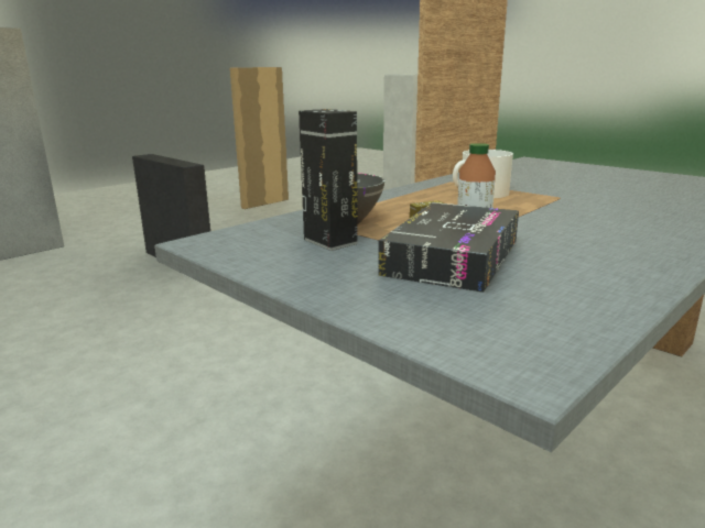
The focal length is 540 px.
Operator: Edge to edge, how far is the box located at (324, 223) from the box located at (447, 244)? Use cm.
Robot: 8 cm
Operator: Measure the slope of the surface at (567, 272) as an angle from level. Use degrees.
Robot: 0°
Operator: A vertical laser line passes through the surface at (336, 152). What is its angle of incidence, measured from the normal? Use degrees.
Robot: 90°
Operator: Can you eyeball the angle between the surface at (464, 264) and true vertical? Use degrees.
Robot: 0°
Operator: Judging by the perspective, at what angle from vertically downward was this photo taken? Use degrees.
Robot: 70°
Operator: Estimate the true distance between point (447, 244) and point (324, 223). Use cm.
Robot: 21 cm
